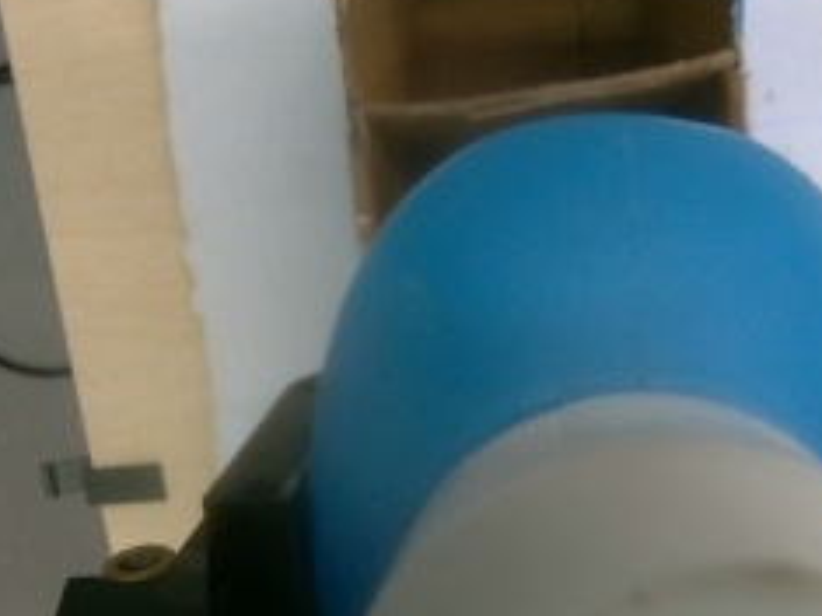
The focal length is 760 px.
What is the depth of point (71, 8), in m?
0.364
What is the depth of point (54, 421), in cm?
111.9
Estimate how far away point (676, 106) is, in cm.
20.0
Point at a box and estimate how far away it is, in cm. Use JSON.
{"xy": [477, 54], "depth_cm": 33.8}
